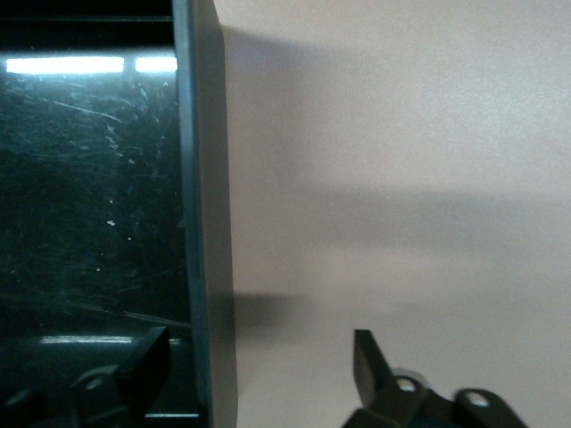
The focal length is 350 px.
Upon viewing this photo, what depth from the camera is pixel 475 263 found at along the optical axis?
7.42 inches

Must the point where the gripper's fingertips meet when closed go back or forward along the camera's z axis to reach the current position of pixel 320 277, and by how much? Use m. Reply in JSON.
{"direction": "forward", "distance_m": 0.025}

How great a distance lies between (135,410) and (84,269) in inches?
3.81

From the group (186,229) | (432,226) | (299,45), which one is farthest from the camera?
(432,226)

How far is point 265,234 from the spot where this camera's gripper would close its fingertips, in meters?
0.05

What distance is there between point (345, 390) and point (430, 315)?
0.220ft

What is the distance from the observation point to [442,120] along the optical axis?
0.17 meters

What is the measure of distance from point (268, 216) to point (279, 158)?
0.03m

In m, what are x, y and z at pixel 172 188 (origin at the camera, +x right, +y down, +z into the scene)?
(-0.059, -0.014, 0.176)

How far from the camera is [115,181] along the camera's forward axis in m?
0.17

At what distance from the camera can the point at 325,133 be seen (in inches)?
6.76

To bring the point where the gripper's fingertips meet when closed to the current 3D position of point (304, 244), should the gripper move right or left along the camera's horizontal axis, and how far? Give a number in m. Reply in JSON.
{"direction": "right", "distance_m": 0.020}

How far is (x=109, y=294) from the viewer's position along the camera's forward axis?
0.616ft

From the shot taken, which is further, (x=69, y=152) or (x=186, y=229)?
(x=69, y=152)

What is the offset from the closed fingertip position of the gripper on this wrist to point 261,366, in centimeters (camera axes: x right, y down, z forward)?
(-0.4, 2.8, 3.6)

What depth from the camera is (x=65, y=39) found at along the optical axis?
0.16 metres

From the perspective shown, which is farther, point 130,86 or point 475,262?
point 475,262

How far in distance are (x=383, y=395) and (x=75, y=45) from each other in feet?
0.64

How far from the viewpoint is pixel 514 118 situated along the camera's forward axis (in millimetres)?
172

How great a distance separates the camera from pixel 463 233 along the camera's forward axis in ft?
0.61

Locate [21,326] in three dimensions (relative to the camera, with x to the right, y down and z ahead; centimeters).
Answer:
(-14.8, 6.2, 19.1)

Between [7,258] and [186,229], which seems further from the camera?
[7,258]

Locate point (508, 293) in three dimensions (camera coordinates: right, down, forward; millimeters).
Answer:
(125, 44, 193)

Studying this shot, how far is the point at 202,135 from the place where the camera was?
8.1 centimetres

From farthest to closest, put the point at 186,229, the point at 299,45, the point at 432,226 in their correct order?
the point at 432,226, the point at 299,45, the point at 186,229

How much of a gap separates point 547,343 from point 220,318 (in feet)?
0.65

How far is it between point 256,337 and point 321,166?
0.337 ft
